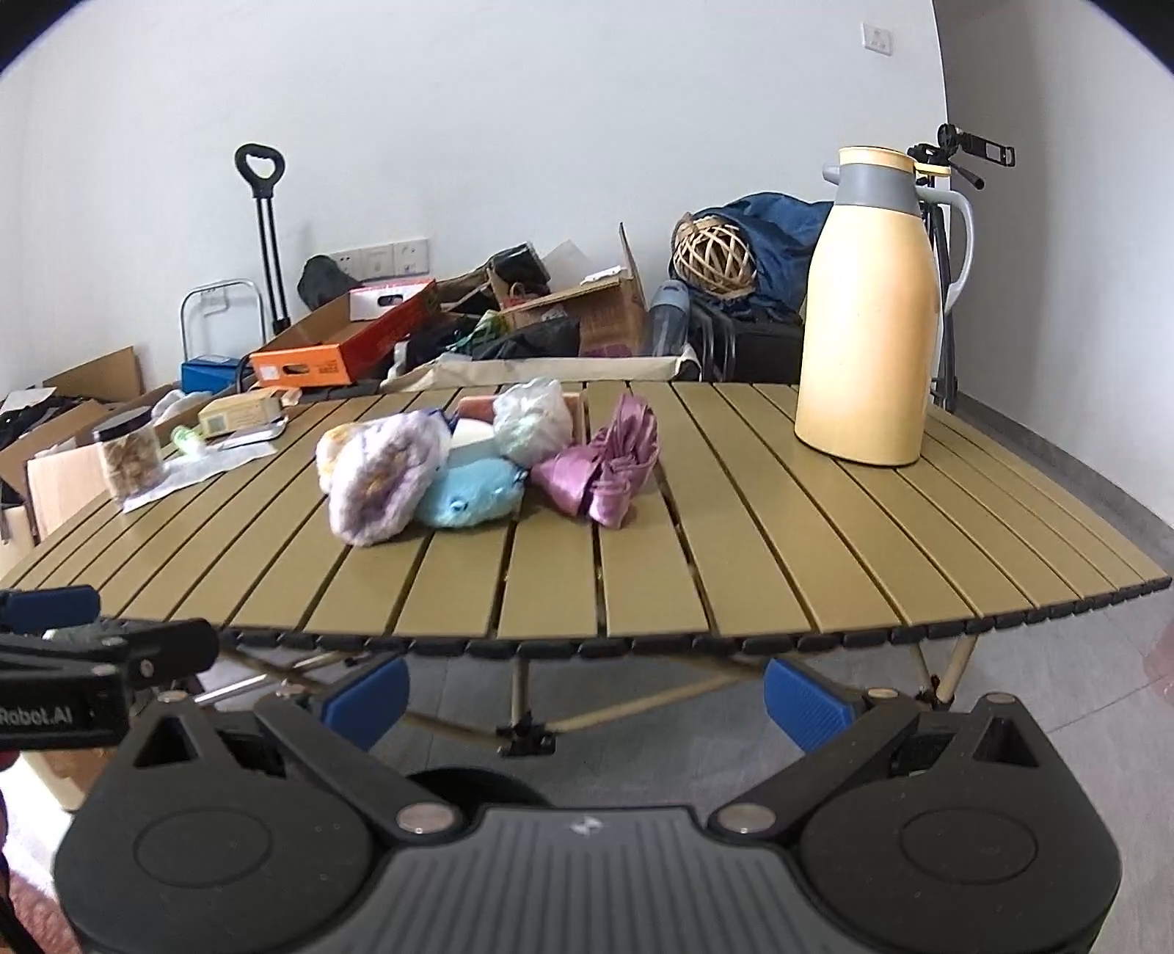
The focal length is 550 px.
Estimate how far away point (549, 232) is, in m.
1.144
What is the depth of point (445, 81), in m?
0.941
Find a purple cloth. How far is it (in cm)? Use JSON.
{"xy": [596, 478], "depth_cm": 38.1}
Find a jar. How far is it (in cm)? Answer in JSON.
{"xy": [128, 445], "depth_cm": 46.8}
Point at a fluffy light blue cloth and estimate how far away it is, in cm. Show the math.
Position in the image: (478, 492)
Endpoints: (416, 507), (524, 480)
Apparent span = √((524 − 416)² + (507 − 480)²) = 111 px
True span ≈ 8.0 cm
Distance from the camera = focal length × true span / apparent span = 550 × 8.0 / 111 = 39.6 cm
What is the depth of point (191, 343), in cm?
118.6
